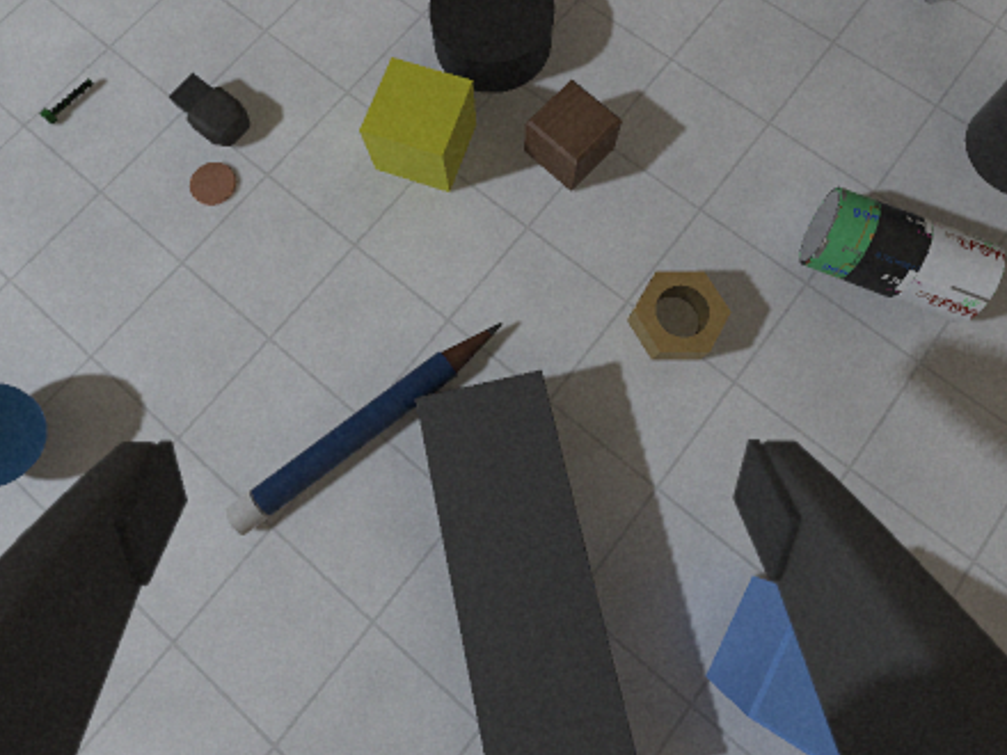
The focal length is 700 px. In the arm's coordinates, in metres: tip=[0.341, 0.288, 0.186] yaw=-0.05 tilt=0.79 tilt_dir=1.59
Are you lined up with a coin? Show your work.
Coin: pixel (213, 184)
Going straight down, the gripper lands at: (488, 479)
Offset right in the image ~ -0.120 m
Offset up in the image ~ 0.124 m
Image right, in the arm's axes = (cos(yaw), sin(yaw)) = (cos(-0.05), sin(-0.05)) = (0.999, -0.050)
Image up, in the arm's axes = (-sin(yaw), cos(yaw)) = (0.050, 0.999)
Move = offset right * image right + offset up * image up = -0.120 * (0.999, -0.050) + 0.124 * (0.050, 0.999) = (-0.114, 0.130) m
New position = tip + move = (0.341, 0.288) + (-0.114, 0.130) = (0.227, 0.418) m
Length of the move = sqrt((-0.114)**2 + 0.130**2) = 0.173 m
Lined up (within 0.02 m)? 0.173 >= 0.02, so no
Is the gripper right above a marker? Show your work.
Marker: pixel (351, 435)
Going straight down, the gripper lands at: (488, 479)
Offset right in the image ~ -0.052 m
Offset up in the image ~ 0.015 m
Image right, in the arm's axes = (cos(yaw), sin(yaw)) = (cos(-0.05), sin(-0.05)) = (0.999, -0.050)
Image up, in the arm's axes = (-sin(yaw), cos(yaw)) = (0.050, 0.999)
Move = offset right * image right + offset up * image up = -0.052 * (0.999, -0.050) + 0.015 * (0.050, 0.999) = (-0.051, 0.018) m
New position = tip + move = (0.341, 0.288) + (-0.051, 0.018) = (0.290, 0.306) m
Length of the move = sqrt((-0.051)**2 + 0.018**2) = 0.054 m
Lined up (within 0.02 m)? 0.054 >= 0.02, so no
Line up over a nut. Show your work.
Nut: pixel (690, 293)
Going straight down, the gripper lands at: (488, 479)
Offset right in the image ~ 0.080 m
Offset up in the image ~ 0.071 m
Image right, in the arm's axes = (cos(yaw), sin(yaw)) = (cos(-0.05), sin(-0.05)) = (0.999, -0.050)
Image up, in the arm's axes = (-sin(yaw), cos(yaw)) = (0.050, 0.999)
Move = offset right * image right + offset up * image up = 0.080 * (0.999, -0.050) + 0.071 * (0.050, 0.999) = (0.083, 0.067) m
New position = tip + move = (0.341, 0.288) + (0.083, 0.067) = (0.424, 0.355) m
Length of the move = sqrt(0.083**2 + 0.067**2) = 0.107 m
Lined up already (within 0.02 m)? 0.107 >= 0.02, so no
